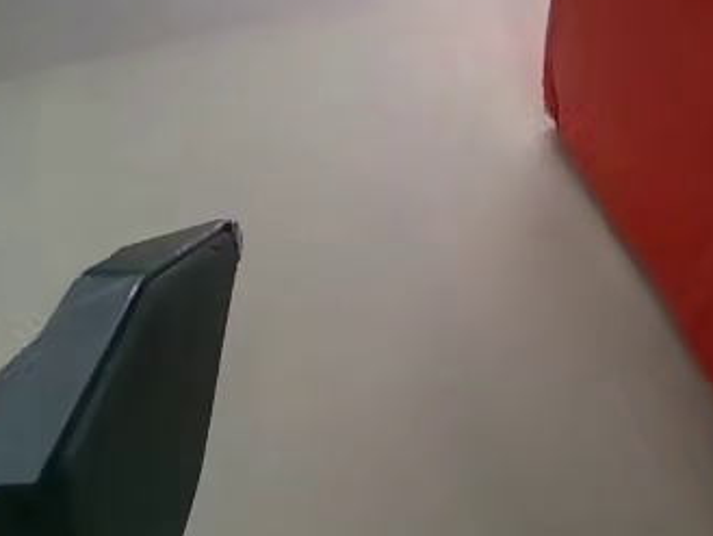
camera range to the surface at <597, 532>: 10.6 centimeters
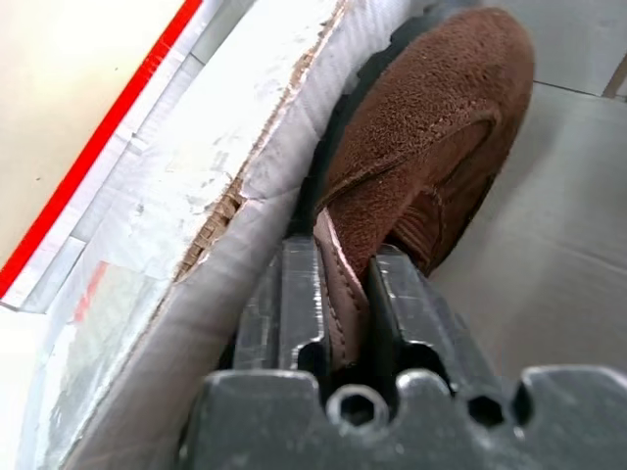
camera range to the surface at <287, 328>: 6.2 centimeters
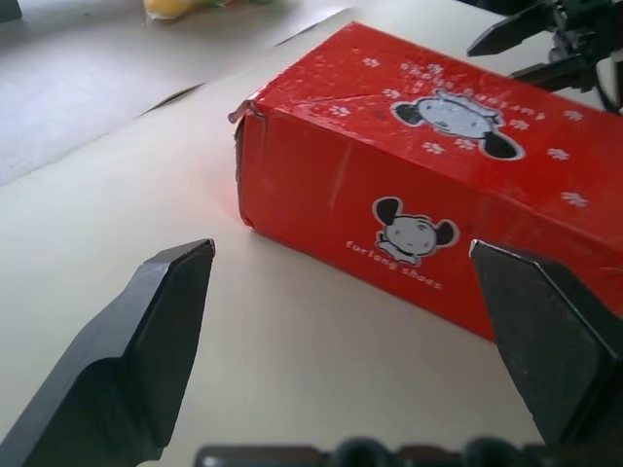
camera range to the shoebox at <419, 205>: 18.1 centimeters
